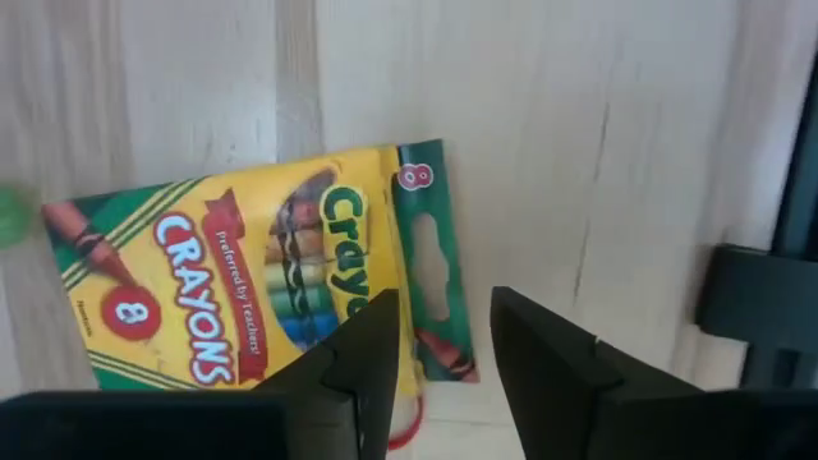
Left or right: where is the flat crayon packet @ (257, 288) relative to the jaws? left
